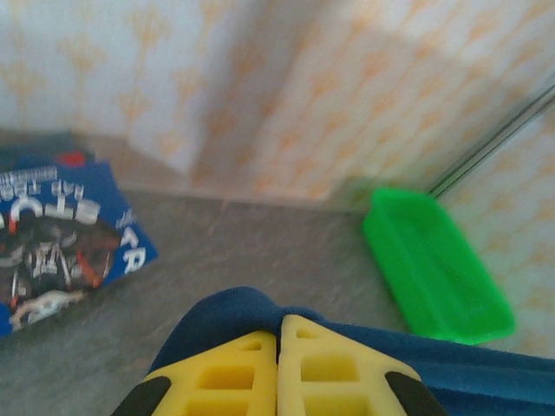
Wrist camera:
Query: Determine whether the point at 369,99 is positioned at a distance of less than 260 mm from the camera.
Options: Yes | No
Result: No
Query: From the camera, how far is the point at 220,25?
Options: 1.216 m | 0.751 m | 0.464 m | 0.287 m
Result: 0.464 m
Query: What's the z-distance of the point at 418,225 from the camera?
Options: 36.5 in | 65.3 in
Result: 36.5 in
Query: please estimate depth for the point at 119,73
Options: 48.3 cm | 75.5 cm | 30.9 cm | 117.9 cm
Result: 48.3 cm
